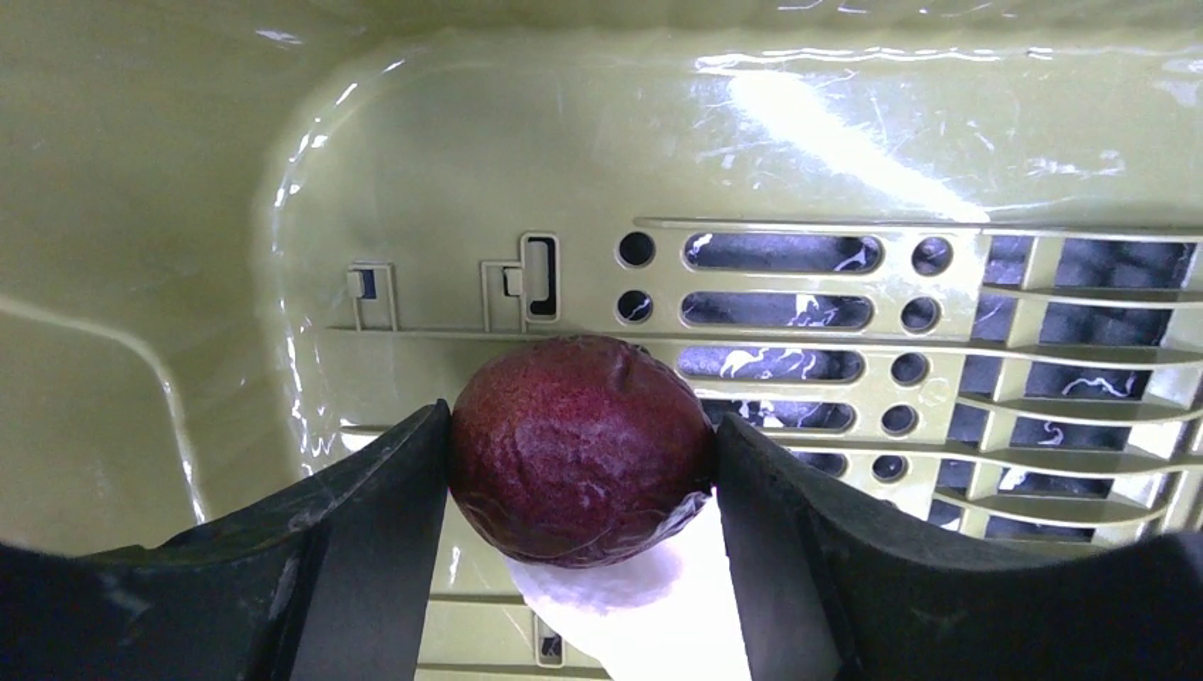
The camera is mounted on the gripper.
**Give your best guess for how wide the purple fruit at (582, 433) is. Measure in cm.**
5.6

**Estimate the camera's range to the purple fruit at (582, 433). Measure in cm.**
12.2

